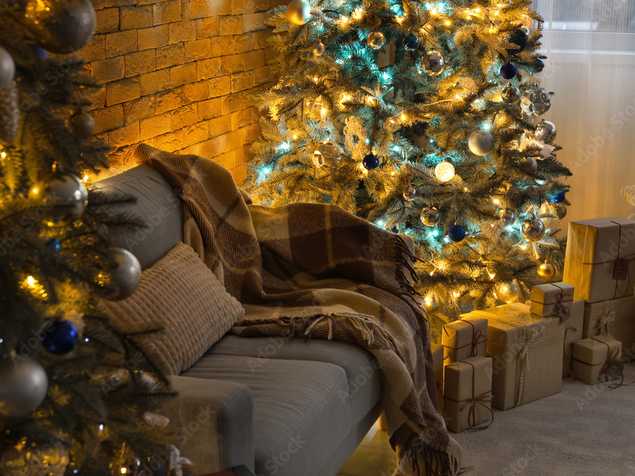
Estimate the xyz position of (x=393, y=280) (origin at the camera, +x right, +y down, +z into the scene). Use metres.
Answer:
(0.26, 0.14, 2.33)

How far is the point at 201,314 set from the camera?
1.87 metres

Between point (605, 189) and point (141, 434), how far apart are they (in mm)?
3531

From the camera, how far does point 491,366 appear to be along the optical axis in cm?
242

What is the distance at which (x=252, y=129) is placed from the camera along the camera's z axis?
3333mm

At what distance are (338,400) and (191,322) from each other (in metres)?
0.44

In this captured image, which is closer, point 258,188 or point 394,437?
point 394,437

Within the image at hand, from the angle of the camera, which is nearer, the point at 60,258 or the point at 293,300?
the point at 60,258

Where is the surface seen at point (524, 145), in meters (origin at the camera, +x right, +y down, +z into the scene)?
(0.93, -0.41, 3.03)

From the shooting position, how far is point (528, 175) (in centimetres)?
283

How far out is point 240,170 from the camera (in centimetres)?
325

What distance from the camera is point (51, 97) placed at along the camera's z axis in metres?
0.90

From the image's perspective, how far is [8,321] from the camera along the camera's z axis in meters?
0.85

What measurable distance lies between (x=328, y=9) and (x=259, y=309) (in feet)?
4.52

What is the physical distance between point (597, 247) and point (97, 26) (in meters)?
1.99

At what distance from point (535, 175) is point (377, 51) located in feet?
2.81

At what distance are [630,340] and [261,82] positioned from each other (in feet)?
6.78

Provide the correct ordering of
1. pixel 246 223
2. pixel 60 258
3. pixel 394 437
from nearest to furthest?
pixel 60 258
pixel 394 437
pixel 246 223

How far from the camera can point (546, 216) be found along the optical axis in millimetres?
3097

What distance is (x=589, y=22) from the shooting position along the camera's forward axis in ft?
12.2

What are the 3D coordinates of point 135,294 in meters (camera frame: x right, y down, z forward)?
(-0.45, 0.14, 1.70)

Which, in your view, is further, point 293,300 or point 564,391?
point 564,391

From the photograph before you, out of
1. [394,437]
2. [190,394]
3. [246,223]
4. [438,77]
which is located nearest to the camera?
[190,394]
